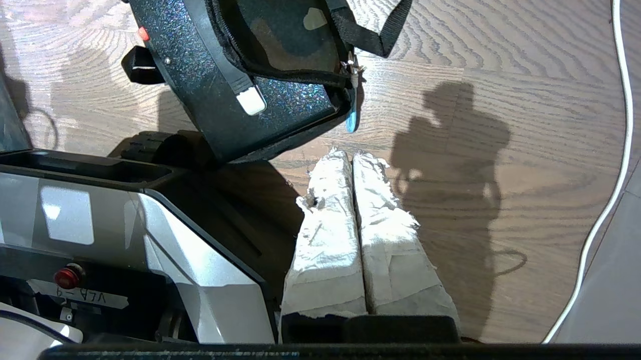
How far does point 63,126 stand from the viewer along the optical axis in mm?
604

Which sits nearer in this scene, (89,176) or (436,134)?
(89,176)

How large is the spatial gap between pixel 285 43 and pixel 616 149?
1.646 feet

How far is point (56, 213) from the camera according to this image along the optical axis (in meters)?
0.346

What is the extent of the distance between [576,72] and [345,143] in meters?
0.339

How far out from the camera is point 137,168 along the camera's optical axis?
37.1 centimetres

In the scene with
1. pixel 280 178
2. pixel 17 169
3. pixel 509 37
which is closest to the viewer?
pixel 17 169

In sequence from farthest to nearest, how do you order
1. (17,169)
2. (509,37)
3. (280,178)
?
(280,178), (509,37), (17,169)

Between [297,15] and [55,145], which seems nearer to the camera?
[297,15]

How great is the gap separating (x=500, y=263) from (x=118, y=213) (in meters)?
0.582

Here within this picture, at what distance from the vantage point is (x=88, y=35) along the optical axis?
539 mm

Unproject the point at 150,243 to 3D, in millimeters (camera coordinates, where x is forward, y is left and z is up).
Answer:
(342, 183, -65)

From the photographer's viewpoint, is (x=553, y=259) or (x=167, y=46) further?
(x=553, y=259)

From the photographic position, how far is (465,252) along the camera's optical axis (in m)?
0.565

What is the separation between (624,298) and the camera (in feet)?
1.557

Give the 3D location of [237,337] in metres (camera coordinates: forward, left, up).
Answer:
(0.389, 0.103, -0.189)

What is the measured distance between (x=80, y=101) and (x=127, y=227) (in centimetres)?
39.1

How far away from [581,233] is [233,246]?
54.9cm

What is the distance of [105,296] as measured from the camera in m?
0.389

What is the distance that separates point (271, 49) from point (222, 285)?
0.256 metres

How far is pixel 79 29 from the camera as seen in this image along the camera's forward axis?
538 millimetres

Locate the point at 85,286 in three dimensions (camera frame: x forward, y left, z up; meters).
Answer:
(0.386, 0.286, -0.126)

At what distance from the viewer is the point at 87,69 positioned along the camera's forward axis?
560 mm
